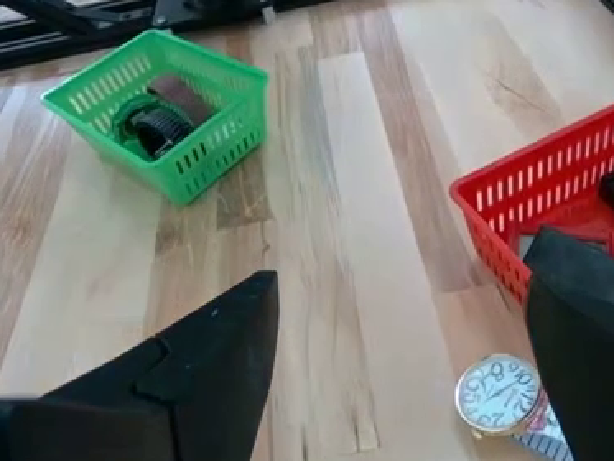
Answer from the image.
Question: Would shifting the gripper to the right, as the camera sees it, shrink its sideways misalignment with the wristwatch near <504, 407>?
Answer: yes

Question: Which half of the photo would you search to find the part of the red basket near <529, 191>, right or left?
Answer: right

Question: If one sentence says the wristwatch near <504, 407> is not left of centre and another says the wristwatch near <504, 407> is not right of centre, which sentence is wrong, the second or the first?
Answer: the second

